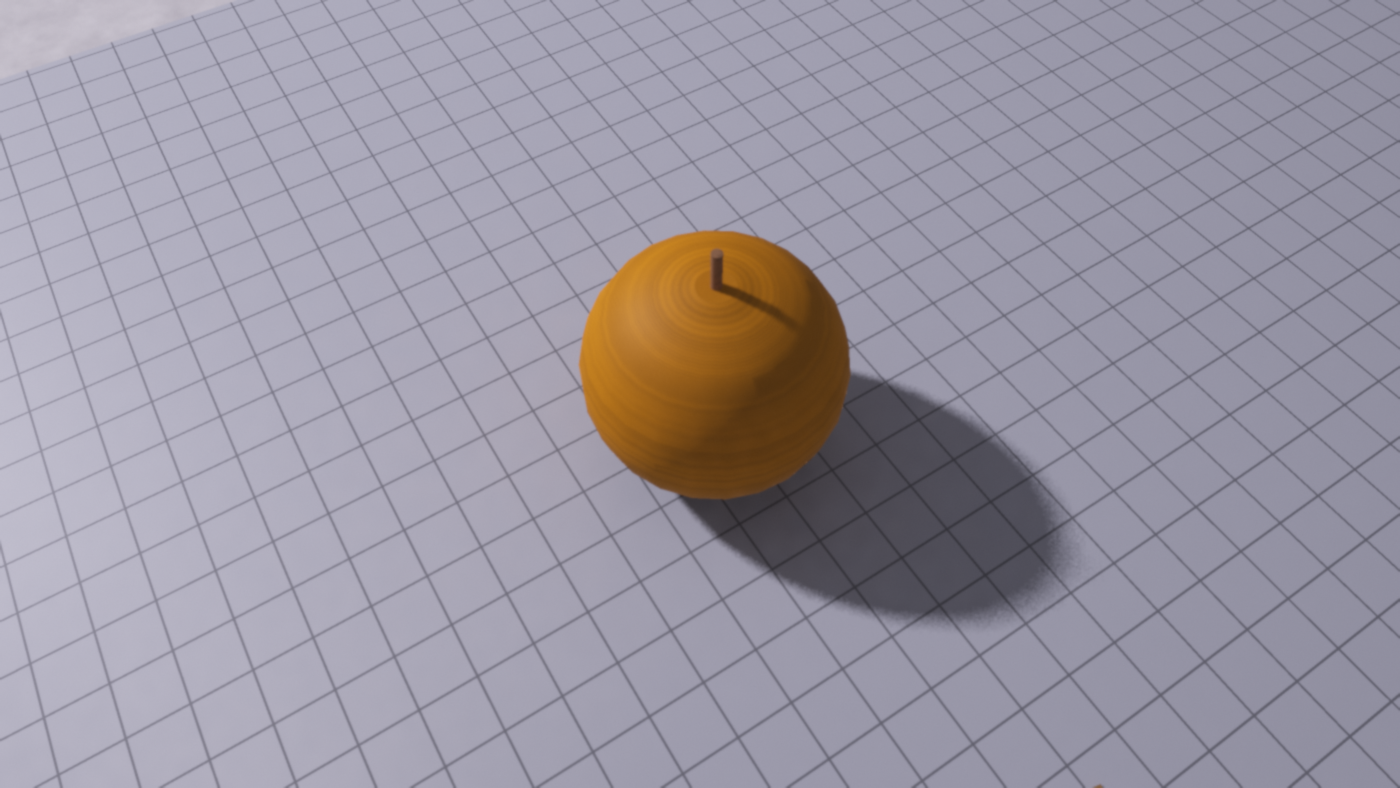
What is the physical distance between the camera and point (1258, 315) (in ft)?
0.874

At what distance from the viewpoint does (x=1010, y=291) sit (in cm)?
27.1

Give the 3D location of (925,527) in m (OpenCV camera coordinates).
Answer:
(0.054, 0.032, 0.232)

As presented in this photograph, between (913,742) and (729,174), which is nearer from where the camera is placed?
(913,742)

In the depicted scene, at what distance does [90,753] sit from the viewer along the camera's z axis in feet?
0.667

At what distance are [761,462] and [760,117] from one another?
149 millimetres

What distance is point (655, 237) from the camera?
0.925 feet

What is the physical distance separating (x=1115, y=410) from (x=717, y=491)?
0.113 meters

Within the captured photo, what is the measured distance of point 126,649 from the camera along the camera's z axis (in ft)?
0.707

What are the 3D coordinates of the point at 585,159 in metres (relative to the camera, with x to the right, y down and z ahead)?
(-0.036, -0.073, 0.299)

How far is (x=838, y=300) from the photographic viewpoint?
269 millimetres

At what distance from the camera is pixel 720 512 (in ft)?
0.767

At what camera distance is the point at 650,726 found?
0.677 feet

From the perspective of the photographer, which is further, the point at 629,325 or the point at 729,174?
the point at 729,174

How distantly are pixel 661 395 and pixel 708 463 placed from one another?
1.8 cm

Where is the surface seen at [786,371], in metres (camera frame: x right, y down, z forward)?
(0.018, -0.005, 0.196)

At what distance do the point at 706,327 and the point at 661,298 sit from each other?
1.2 cm

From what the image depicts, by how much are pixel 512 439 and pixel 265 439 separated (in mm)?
63

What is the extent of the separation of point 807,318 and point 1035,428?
0.082 metres

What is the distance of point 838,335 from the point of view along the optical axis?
0.209m
